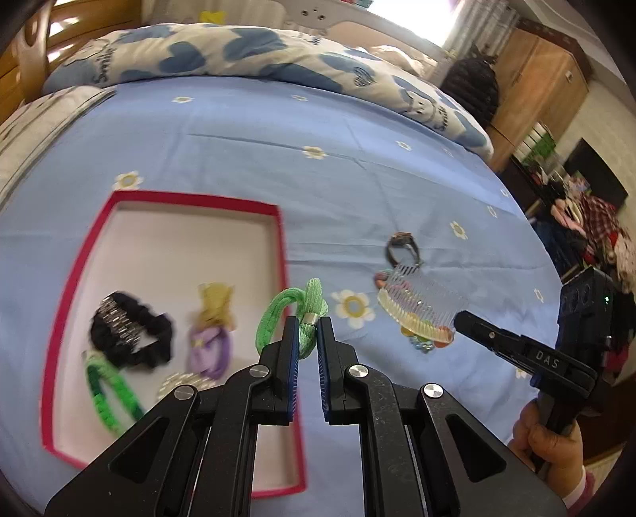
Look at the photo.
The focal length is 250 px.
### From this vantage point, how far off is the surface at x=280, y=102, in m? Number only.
0.53

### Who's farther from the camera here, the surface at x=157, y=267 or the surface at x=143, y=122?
surface at x=143, y=122

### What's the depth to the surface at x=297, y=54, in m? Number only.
0.57

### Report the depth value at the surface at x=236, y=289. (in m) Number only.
0.23

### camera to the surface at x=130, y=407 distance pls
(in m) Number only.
0.12

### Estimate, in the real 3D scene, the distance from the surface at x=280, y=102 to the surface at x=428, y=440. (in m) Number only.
0.67

